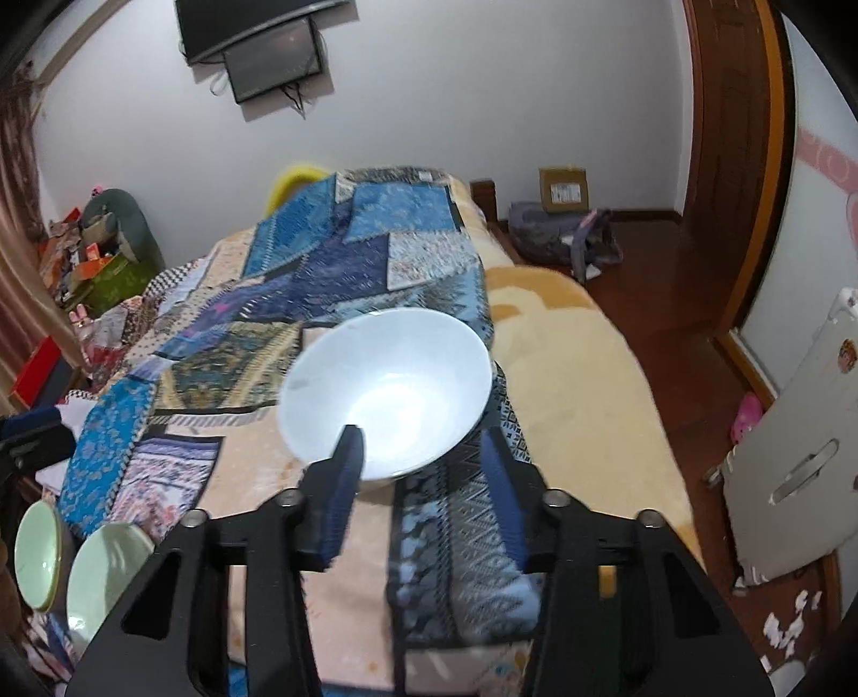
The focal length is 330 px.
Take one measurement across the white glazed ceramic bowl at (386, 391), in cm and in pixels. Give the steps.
Real size ≈ 14.6 cm
Opposite edges: (281, 434), (488, 353)
Size in the image = √((488 − 281)² + (434 − 353)²) = 222 px
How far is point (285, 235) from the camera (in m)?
0.67
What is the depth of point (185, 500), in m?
0.21
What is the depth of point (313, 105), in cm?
105.6
